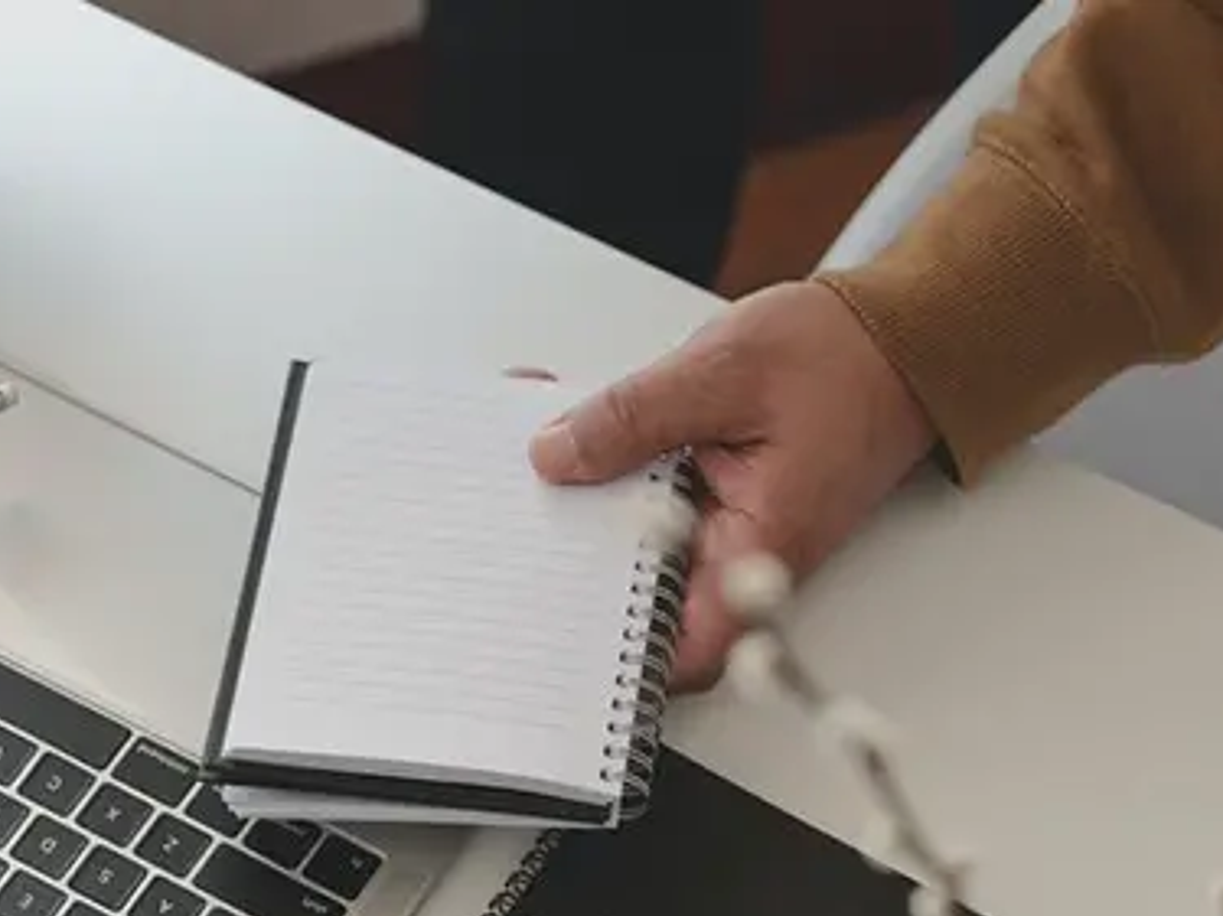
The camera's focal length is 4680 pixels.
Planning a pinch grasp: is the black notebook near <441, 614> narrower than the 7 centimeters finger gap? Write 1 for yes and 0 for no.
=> 0
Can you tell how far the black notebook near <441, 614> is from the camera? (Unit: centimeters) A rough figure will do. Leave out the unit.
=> 120
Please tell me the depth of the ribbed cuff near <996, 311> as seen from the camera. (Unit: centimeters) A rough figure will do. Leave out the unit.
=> 126
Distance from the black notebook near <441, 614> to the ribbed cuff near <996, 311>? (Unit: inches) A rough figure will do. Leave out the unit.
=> 7
